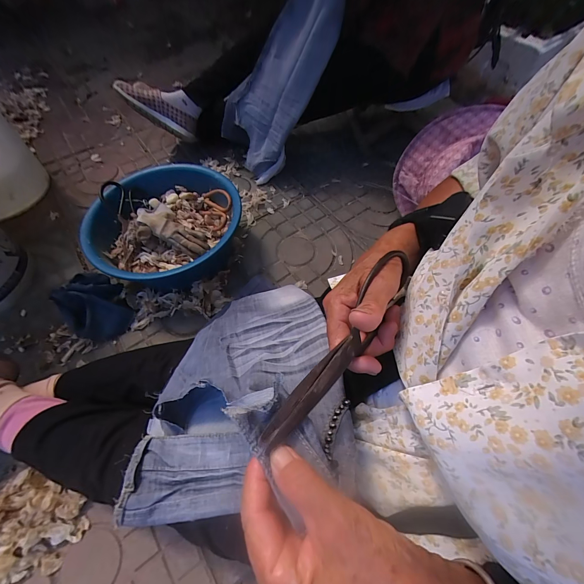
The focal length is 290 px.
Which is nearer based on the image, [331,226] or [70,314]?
[70,314]

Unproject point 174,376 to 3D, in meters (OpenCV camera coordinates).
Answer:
(-0.147, 0.106, 0.357)

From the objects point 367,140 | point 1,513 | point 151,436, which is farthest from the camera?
point 367,140

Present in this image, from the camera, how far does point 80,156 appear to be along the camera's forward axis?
0.906 metres

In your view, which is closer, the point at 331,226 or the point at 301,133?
the point at 331,226

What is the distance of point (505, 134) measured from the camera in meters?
0.235

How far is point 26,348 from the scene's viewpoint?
0.610 m

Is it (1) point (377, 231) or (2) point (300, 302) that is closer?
(2) point (300, 302)

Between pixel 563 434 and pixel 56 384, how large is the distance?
0.624 metres

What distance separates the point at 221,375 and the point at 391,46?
72.1cm

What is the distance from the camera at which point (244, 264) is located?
2.328 feet

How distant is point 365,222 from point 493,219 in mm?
588

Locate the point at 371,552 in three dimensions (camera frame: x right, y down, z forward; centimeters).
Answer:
(4.1, 13.4, 14.7)

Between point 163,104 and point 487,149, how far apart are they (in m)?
0.835

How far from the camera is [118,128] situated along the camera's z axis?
0.972 meters

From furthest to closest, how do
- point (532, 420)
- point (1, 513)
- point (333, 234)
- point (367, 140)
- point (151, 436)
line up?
point (367, 140), point (333, 234), point (1, 513), point (151, 436), point (532, 420)

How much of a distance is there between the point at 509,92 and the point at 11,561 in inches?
63.21

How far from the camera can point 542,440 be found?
5.19 inches

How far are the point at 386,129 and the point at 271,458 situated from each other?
899mm

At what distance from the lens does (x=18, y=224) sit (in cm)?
77.3

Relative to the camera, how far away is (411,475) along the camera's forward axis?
0.789ft

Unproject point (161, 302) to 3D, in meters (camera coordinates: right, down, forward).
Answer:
(-0.296, 0.025, 0.647)

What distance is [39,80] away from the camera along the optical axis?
1132 mm
